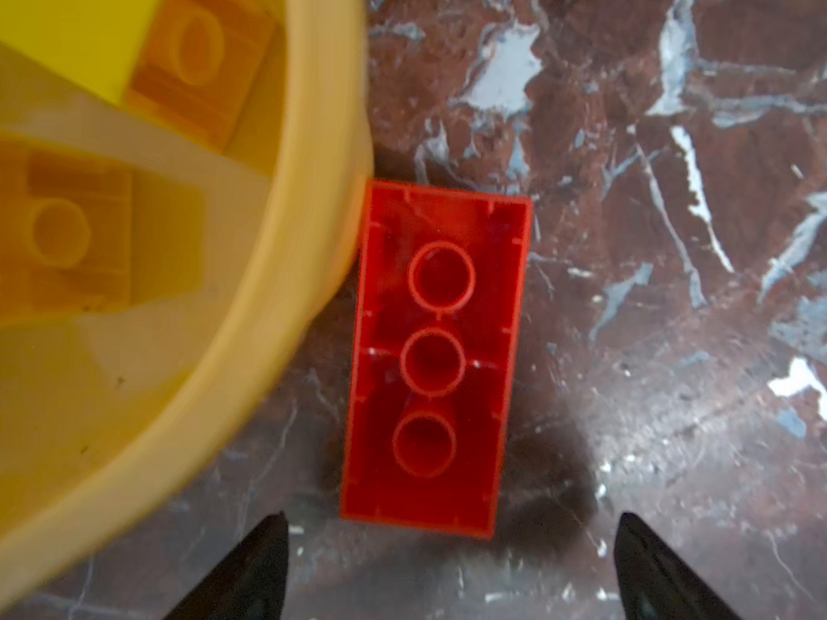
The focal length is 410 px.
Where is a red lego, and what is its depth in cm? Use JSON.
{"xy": [442, 269], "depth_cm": 8.4}
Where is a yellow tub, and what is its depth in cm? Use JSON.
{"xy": [34, 433], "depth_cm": 10.2}
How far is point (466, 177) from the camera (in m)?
0.100
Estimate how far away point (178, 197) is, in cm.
9.8
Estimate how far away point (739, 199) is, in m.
0.099
